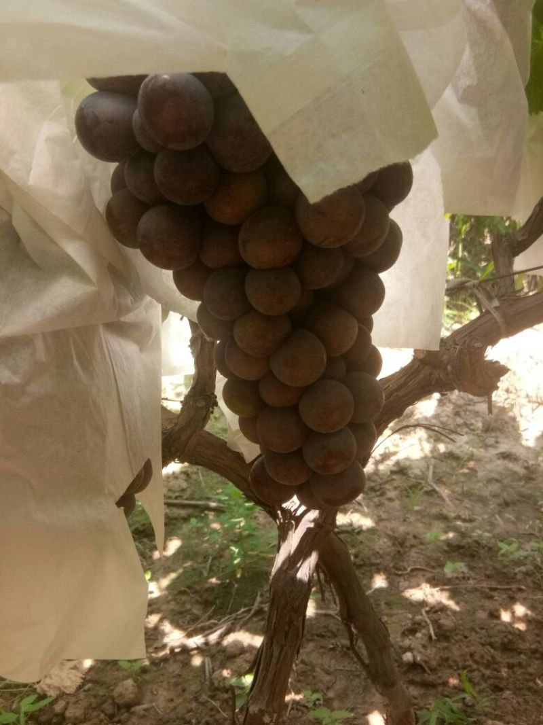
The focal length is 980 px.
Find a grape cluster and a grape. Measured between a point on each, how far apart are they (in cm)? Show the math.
Grape cluster: at (256, 269), depth ≈ 32.8 cm
Grape: at (237, 136), depth ≈ 30.4 cm
Offset across the image ≈ 3.9 cm
Depth offset = 32.8 - 30.4 = 2.4 cm
Total distance = √(offset across the image² + depth offset²) = √(3.9² + 2.4²) = 4.6 cm
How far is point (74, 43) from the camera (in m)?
0.291
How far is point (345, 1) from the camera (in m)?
0.289
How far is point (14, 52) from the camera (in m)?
0.289
